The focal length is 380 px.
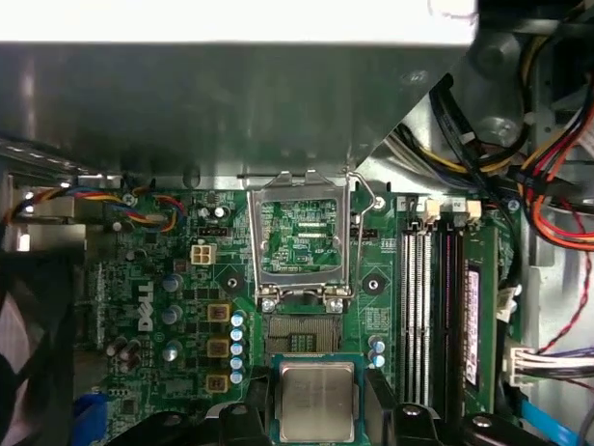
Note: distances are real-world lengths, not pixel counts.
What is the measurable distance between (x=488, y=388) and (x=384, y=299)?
6.2cm

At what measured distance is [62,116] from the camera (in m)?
0.105

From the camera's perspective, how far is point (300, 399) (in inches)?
5.92

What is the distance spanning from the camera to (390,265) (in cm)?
20.4

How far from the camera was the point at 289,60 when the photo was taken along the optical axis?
71 millimetres

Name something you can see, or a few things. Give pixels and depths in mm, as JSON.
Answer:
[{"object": "cpu", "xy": [317, 403], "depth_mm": 150}, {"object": "open socket", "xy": [298, 334], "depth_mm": 201}, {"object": "motherboard", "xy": [162, 274], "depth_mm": 203}]

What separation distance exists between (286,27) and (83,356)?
7.50 inches

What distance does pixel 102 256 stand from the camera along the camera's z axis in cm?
19.1

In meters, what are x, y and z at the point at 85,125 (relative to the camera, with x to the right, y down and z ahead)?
(-0.064, -0.029, 0.115)

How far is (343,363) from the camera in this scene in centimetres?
15.3

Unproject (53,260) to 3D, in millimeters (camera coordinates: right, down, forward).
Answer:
(-91, 14, 140)

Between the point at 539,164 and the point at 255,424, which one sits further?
the point at 539,164

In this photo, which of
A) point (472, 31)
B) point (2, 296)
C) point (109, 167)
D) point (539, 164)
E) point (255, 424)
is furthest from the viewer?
point (109, 167)

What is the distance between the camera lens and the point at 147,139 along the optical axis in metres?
0.132

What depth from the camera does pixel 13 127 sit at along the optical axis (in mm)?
117

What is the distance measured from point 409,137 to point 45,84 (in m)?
0.153

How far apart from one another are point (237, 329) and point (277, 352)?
0.081ft

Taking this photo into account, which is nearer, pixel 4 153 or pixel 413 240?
pixel 4 153
